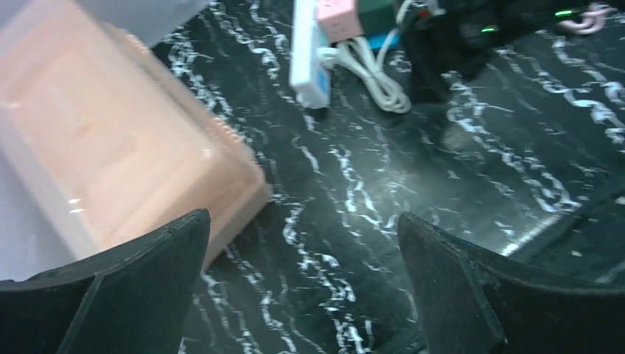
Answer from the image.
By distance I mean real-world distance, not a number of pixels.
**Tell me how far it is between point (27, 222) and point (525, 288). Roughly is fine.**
It comes to 58 cm.

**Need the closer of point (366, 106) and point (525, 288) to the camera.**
Pretty sure it's point (525, 288).

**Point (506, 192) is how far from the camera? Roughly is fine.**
About 46 cm.

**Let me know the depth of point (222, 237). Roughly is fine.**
47 cm, roughly.

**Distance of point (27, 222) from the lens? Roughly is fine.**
44 cm or so.

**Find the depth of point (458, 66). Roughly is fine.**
Close to 35 cm.

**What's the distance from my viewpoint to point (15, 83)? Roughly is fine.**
The camera is 41 cm from point (15, 83).

